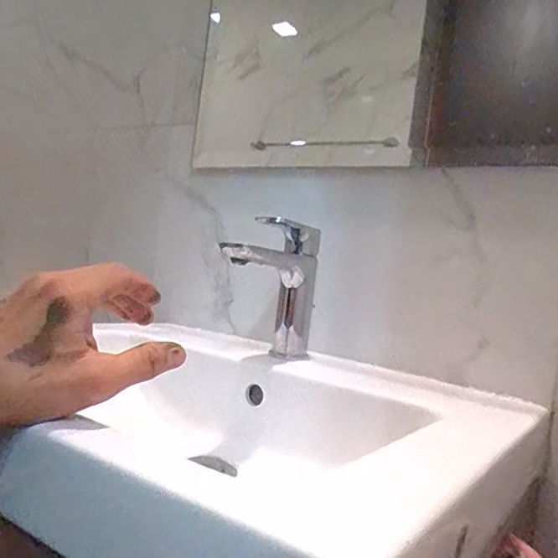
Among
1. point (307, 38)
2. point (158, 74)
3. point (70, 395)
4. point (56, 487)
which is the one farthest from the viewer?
point (307, 38)

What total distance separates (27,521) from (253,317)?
0.459 m

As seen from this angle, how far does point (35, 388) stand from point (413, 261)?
0.520m

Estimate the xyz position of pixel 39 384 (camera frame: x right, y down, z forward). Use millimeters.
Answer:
(-128, 56, 287)

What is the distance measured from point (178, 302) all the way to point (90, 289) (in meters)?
0.502

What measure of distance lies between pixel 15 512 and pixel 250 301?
0.473 metres

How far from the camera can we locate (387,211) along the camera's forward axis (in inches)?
27.14

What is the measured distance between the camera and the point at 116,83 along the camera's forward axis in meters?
0.713

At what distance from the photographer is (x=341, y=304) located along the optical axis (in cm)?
72.3

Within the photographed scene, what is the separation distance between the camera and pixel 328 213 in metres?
0.697

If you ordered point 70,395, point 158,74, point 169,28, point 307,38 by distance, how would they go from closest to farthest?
point 70,395 < point 169,28 < point 158,74 < point 307,38

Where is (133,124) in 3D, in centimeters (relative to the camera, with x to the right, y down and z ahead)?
(-23.2, -24.7, 85.8)

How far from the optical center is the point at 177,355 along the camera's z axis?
34.4 cm

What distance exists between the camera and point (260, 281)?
29.88 inches

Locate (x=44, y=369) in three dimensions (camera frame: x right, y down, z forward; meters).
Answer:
(-0.127, 0.049, 0.291)

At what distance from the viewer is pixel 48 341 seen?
0.295 m

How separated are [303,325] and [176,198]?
0.344 m

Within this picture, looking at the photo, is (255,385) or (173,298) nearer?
(255,385)

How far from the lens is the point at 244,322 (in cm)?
77.8

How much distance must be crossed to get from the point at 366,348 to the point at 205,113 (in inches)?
18.95

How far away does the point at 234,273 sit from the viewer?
775 millimetres

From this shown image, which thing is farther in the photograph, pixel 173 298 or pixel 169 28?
pixel 173 298

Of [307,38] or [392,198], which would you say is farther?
[307,38]
